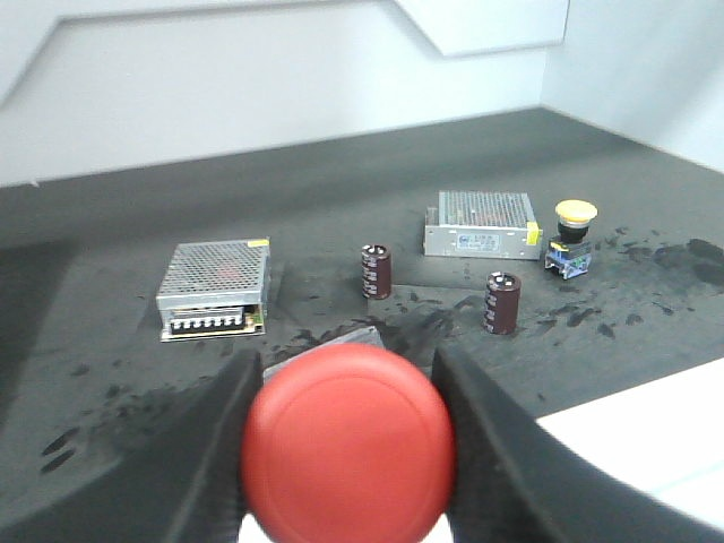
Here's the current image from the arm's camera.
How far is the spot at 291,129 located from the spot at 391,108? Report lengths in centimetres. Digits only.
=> 20
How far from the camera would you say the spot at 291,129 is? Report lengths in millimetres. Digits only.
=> 1016
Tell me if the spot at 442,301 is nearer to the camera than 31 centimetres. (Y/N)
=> N
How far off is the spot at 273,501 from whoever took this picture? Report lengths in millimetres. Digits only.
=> 95
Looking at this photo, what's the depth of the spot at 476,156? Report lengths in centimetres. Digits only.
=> 93
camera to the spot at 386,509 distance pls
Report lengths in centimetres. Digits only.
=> 9
